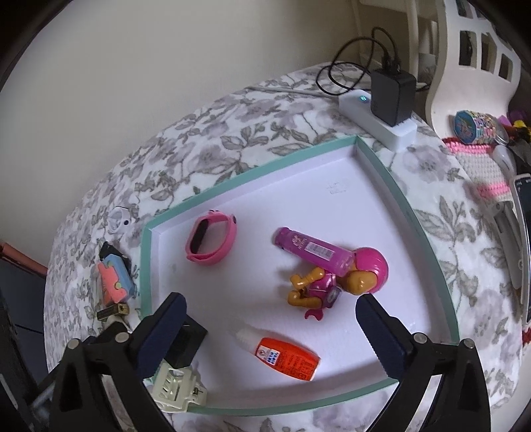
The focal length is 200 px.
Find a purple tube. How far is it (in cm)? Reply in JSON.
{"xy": [336, 260], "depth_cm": 13.9}
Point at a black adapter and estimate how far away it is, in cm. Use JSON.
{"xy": [391, 90], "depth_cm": 14.6}
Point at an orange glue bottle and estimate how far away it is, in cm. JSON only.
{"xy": [292, 360], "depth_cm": 13.8}
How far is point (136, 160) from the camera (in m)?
0.403
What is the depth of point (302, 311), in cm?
17.1
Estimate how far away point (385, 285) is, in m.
0.156
